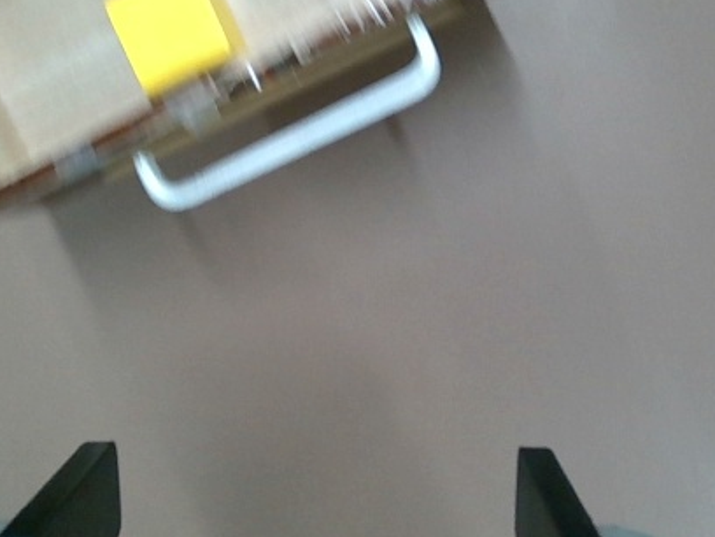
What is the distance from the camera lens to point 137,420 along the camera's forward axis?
52.2cm

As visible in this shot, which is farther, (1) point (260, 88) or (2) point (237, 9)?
(2) point (237, 9)

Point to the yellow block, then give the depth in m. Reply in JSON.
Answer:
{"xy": [167, 20], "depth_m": 0.319}

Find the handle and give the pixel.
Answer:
(311, 125)

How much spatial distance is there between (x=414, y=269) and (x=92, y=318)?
0.802 feet

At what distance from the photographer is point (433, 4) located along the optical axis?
11.98 inches

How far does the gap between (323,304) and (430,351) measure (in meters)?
0.084

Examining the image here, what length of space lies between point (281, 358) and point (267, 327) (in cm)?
2.5

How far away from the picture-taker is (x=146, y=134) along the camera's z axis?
0.312 meters

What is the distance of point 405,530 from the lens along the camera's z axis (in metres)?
0.510

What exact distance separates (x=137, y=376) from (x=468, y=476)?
25.5cm

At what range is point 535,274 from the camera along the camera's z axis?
47.9 cm

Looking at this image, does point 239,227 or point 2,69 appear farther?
point 239,227

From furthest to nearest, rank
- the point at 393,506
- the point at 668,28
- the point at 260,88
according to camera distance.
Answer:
the point at 393,506
the point at 668,28
the point at 260,88

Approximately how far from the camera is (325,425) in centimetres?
50.7

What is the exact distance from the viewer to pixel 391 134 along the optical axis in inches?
18.78

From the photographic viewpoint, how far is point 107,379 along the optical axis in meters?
0.520

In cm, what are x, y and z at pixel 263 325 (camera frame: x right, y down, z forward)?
(-6.8, 4.1, 50.3)

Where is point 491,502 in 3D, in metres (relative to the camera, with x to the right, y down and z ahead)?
(0.097, 0.169, 0.502)
